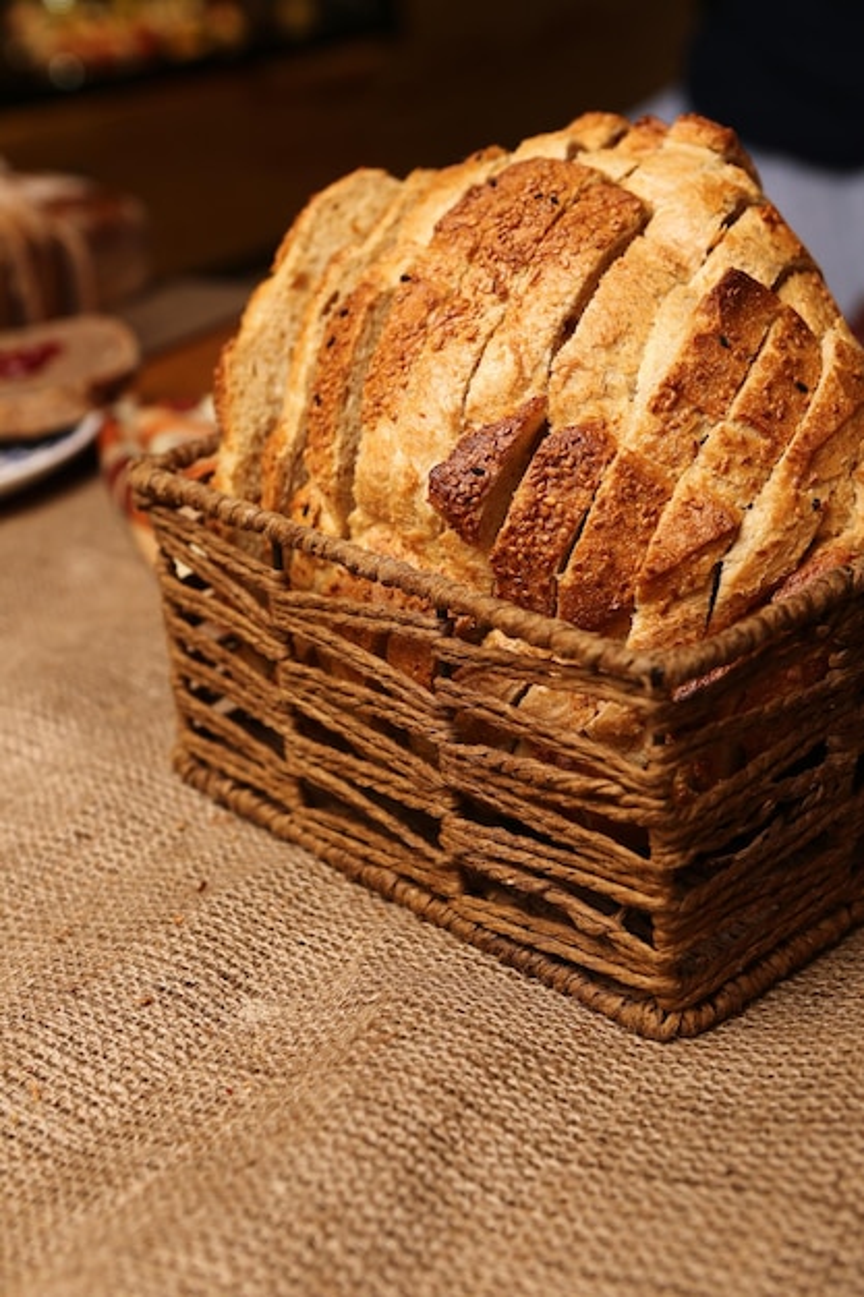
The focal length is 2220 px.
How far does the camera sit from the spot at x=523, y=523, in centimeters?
61 cm or so.
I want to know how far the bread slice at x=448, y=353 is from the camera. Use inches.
Depth: 25 in.
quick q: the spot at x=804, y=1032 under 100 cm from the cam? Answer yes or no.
Yes.
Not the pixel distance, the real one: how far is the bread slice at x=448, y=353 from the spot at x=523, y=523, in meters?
About 0.06 m apart.
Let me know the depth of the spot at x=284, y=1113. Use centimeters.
It's 58 cm away.
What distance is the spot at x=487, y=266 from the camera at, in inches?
About 25 in from the camera.
